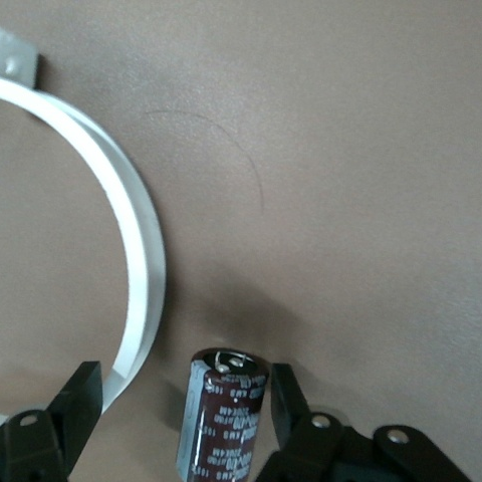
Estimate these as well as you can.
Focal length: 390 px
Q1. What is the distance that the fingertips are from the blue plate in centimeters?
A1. I don't see a blue plate.

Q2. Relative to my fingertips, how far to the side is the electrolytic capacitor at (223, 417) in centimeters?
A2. Right: 1.5 cm

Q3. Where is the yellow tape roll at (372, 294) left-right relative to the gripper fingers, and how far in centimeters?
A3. I don't see a yellow tape roll.

